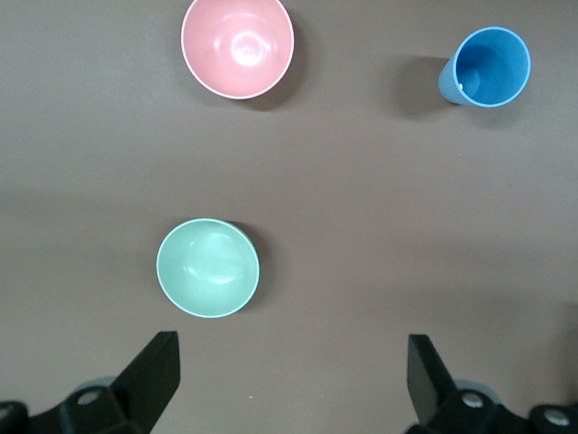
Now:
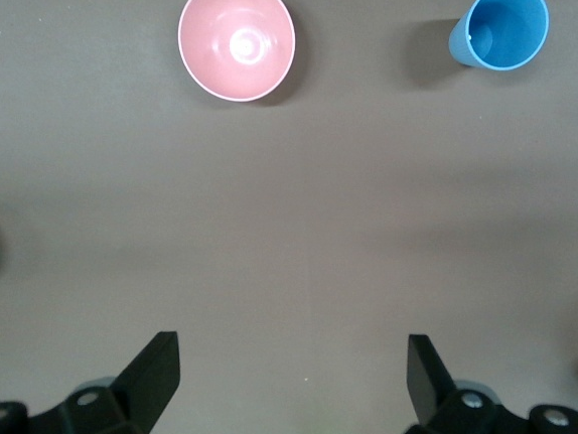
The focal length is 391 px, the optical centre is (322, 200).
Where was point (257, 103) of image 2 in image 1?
[249, 105]
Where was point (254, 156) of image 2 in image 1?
[236, 157]
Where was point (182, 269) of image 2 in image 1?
[143, 260]
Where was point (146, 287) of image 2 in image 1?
[102, 273]
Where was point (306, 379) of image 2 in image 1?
[251, 397]
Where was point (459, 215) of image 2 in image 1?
[429, 247]
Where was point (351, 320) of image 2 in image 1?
[307, 340]
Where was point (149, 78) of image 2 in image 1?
[147, 64]
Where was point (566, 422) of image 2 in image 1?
on the gripper
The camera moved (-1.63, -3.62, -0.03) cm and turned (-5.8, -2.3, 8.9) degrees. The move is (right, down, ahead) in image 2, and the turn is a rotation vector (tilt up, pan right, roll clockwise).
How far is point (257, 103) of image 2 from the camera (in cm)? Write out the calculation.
In image 1: (249, 105)
Lens distortion: small
Without the rotation = (249, 105) rotated by (5.8, 2.3, -8.9) degrees = (246, 75)
Shift in y = 75 - 103 = -28 px
Pixels from centre = 75 - 200 = -125 px
Depth = (focal length * move down - pixels from centre * move ahead) / shift = (391 * (-3.62) - (-125) * (-0.03)) / (-28) = (-1415.42 - 3.75) / (-28) = -1419.17 / (-28) = 50.7 cm
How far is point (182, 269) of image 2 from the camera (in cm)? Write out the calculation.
In image 1: (143, 260)
Lens distortion: small
Without the rotation = (143, 260) rotated by (5.8, 2.3, -8.9) degrees = (172, 244)
Shift in y = 244 - 269 = -25 px
Pixels from centre = 244 - 200 = 44 px
Depth = (focal length * move down - pixels from centre * move ahead) / shift = (391 * (-3.62) - 44 * (-0.03)) / (-25) = (-1415.42 - (-1.32)) / (-25) = -1414.1 / (-25) = 56.6 cm
